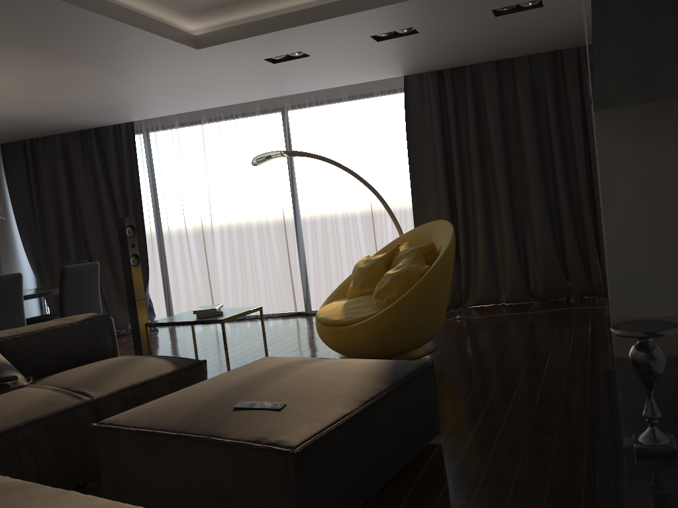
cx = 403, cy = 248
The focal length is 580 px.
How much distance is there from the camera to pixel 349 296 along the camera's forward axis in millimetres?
4935

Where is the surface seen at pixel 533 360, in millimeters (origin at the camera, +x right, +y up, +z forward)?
(892, -764, 3971)

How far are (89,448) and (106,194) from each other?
5.38 meters

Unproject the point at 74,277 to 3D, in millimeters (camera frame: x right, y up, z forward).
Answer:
(-2660, -237, 4714)

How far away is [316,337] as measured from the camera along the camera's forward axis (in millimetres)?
5576

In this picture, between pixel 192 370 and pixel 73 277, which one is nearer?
pixel 192 370

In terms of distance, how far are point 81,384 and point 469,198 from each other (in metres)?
4.21

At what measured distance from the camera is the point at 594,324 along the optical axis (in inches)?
191

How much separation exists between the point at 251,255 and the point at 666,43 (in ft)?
20.3

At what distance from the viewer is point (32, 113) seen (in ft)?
19.3

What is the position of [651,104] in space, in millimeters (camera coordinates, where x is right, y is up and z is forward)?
(1100, 639, 2581)

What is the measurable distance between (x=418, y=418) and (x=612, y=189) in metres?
1.36

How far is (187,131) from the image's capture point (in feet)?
23.5

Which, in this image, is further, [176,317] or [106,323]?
[176,317]

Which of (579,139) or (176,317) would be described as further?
(579,139)

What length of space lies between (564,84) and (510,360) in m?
3.13

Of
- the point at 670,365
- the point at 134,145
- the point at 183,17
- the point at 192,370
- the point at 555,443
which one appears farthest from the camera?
the point at 134,145

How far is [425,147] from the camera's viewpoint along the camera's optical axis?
620 centimetres

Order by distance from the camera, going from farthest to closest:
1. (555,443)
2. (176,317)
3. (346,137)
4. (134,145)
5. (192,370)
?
(134,145) > (346,137) > (176,317) > (192,370) > (555,443)

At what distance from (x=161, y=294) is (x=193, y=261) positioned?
65cm

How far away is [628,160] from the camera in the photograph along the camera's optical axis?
2.63 metres

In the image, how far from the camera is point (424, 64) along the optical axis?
5636 mm

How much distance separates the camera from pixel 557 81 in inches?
229
